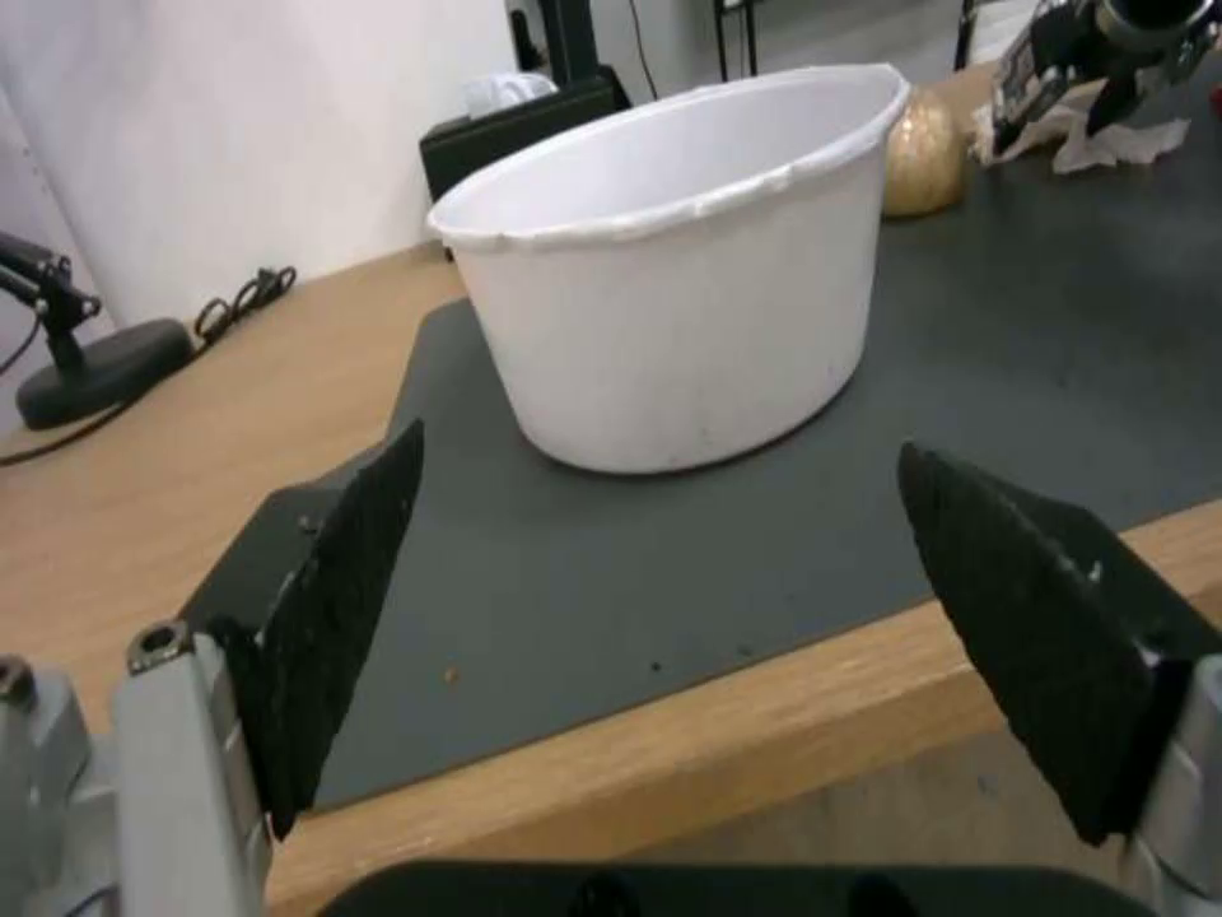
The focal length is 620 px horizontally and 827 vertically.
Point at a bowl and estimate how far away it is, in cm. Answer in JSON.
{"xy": [688, 294], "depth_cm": 22.1}
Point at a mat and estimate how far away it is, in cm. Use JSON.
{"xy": [764, 508], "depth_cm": 23.9}
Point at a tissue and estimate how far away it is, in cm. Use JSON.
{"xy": [1106, 134], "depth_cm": 41.6}
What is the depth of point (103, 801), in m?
0.07
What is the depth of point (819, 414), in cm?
27.5
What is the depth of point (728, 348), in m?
0.23
